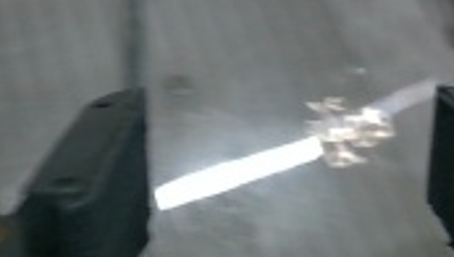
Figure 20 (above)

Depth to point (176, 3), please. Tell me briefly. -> That's 0.225 meters.
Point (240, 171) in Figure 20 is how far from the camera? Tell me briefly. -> Roughly 0.204 meters.
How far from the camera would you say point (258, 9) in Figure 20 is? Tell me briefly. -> It's 0.229 meters away.
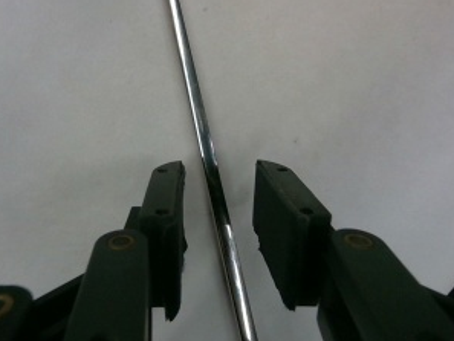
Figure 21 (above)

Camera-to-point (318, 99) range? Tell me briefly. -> Looks like 0.127 meters.
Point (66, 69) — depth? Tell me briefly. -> Roughly 0.109 meters from the viewpoint.
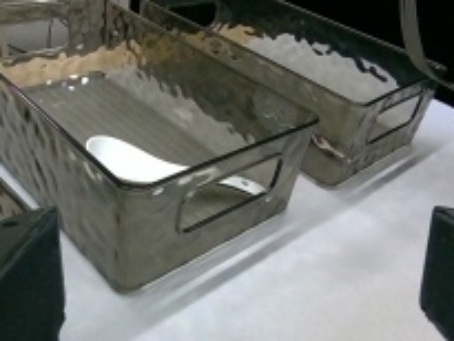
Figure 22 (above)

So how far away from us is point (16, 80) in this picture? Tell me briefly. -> Around 0.433 meters.
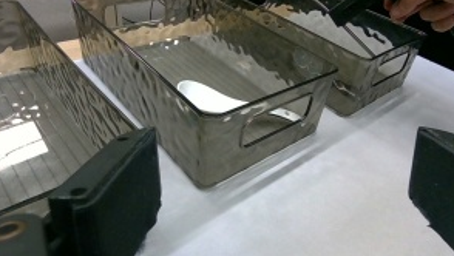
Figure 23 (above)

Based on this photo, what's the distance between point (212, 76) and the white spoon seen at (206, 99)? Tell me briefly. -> Close to 0.083 meters.
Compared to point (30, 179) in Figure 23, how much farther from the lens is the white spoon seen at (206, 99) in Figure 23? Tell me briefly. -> Depth difference is 0.078 meters.
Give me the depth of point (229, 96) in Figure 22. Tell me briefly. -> Depth: 0.374 meters.
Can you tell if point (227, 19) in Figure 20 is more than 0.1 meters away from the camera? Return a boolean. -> True
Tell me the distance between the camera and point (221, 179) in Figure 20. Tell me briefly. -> Roughly 0.202 meters.
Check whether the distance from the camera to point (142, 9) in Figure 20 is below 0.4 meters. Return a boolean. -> True
